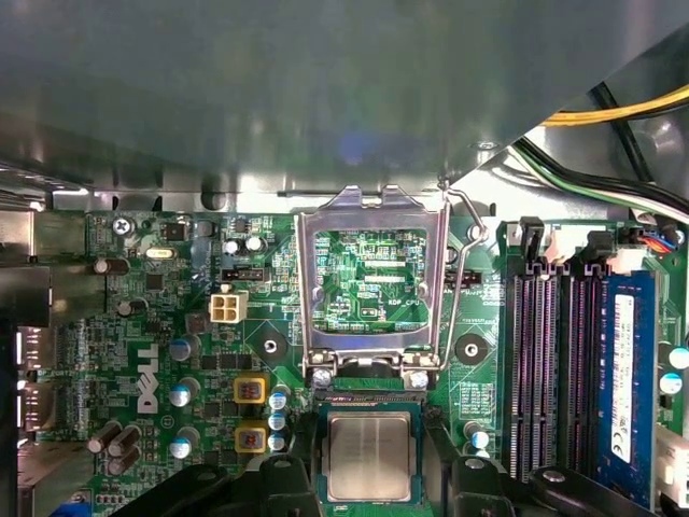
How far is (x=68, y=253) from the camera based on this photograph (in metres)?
0.149

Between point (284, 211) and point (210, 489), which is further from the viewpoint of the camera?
point (284, 211)

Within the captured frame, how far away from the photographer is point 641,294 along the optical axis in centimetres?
13.2

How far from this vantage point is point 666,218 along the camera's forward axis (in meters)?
0.152

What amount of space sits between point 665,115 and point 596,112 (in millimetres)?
70

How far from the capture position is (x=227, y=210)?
0.163 m

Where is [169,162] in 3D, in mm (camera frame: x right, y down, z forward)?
(-46, -27, 114)

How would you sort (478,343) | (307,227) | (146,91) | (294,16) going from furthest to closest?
(478,343)
(307,227)
(146,91)
(294,16)

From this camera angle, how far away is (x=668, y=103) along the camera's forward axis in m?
0.118

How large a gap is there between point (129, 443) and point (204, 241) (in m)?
0.078

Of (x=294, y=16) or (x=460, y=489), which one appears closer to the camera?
(x=294, y=16)

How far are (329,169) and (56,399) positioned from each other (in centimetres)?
13.4

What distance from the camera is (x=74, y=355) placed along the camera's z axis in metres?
0.160

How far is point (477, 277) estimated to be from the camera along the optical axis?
150 mm

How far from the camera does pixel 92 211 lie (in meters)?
0.160

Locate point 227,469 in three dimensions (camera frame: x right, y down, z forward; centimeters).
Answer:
(-4.4, 7.7, 16.0)

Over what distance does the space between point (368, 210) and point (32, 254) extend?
107mm
